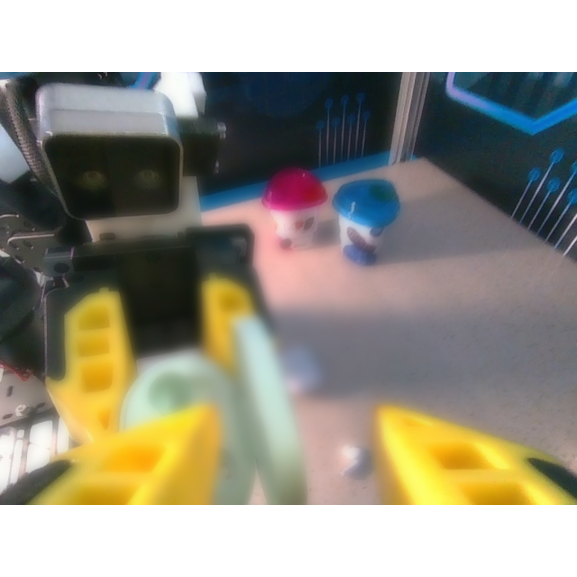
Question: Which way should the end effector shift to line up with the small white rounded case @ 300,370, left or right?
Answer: Right.

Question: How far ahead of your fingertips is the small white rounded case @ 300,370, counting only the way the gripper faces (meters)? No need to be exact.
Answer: About 0.26 metres.

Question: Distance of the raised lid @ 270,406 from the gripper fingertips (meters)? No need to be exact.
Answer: About 0.01 metres.

